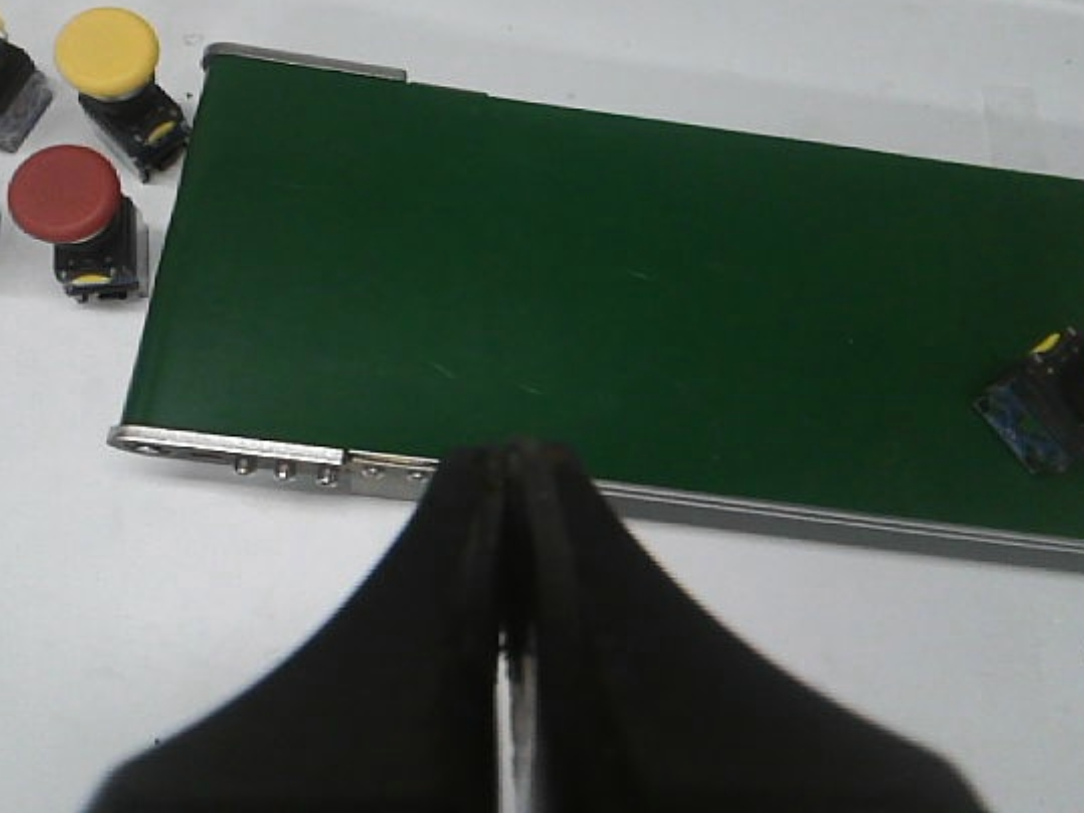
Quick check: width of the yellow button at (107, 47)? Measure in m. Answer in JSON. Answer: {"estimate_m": 0.037}
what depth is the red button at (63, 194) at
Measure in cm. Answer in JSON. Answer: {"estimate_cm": 35.2}
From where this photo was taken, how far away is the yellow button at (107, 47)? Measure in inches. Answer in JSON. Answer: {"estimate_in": 14.8}
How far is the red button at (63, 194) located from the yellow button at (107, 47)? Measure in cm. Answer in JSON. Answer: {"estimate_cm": 6.2}
